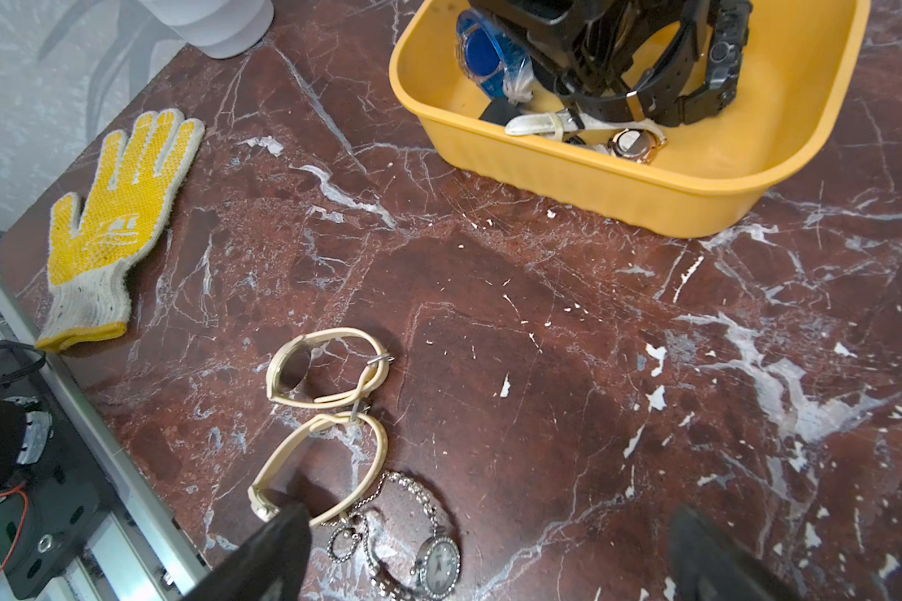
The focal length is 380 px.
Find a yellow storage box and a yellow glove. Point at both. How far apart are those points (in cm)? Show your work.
Yellow storage box: pixel (722, 159), depth ≈ 24.2 cm
Yellow glove: pixel (101, 239), depth ≈ 33.8 cm
Gap in the image plane ≈ 49.2 cm
Depth gap = 33.8 - 24.2 = 9.6 cm
Total distance = √(gap in the image plane² + depth gap²) = √(49.2² + 9.6²) = 50.1 cm
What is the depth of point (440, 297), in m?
0.257
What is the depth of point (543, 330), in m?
0.234
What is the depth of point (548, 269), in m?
0.247
